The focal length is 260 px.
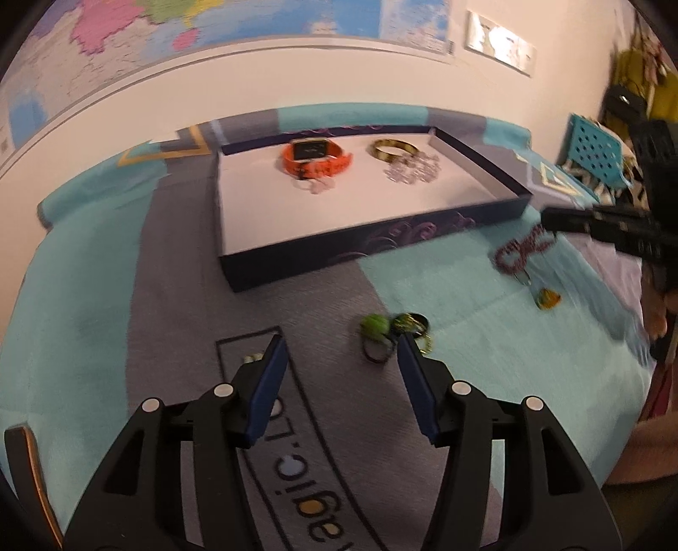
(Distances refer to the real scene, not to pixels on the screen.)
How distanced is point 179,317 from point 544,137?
925 mm

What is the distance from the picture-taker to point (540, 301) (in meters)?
0.16

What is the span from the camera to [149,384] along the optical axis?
0.11 m

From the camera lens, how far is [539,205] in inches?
10.29

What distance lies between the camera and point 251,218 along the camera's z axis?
20.1cm

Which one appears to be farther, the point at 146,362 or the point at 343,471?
the point at 146,362

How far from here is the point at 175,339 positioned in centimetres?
12.9

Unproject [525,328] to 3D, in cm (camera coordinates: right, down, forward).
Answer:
(12.8, 3.9, 14.6)

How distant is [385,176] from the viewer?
259 millimetres

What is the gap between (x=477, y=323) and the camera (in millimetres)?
149

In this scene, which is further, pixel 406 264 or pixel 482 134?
pixel 482 134

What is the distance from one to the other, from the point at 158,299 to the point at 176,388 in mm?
68

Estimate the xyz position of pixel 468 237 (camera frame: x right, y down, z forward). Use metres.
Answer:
(0.110, -0.030, 0.205)

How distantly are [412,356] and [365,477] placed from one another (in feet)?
0.20

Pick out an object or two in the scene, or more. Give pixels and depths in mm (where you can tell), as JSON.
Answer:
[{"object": "yellow pendant", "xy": [548, 299], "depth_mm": 154}, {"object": "teal perforated stool", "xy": [593, 148]}, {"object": "purple beaded bracelet", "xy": [523, 251]}, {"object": "teal cloth", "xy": [466, 297], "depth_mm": 163}]

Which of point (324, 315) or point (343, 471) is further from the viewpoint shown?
point (324, 315)

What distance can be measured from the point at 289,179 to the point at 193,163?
0.564ft

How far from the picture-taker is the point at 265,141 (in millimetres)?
260
